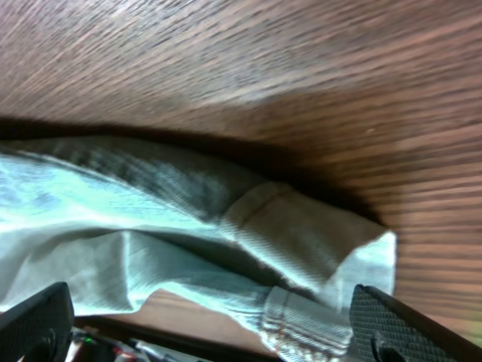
Determine the axial distance between the fingertips and the denim seen at (125,216). Give it in m. Round it. 0.05m in the pointing direction.
To get my fingers lined up with the denim seen at (125,216), which way and how far do I move sideways, in m? Round it. Looks like 0.04m left.
